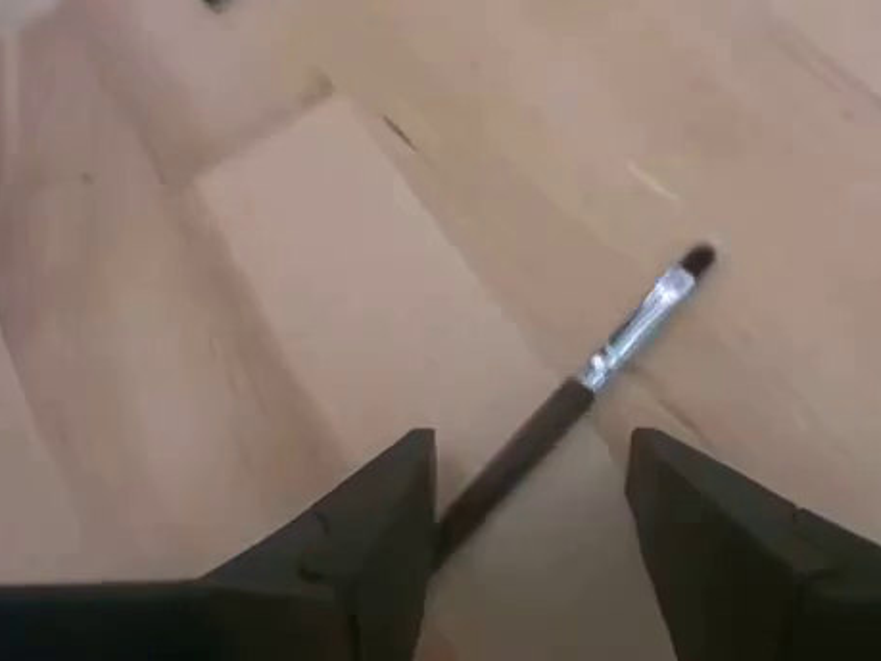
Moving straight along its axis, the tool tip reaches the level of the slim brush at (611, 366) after 1.0 centimeters.
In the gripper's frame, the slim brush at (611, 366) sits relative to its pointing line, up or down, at 1.3 centimeters up.
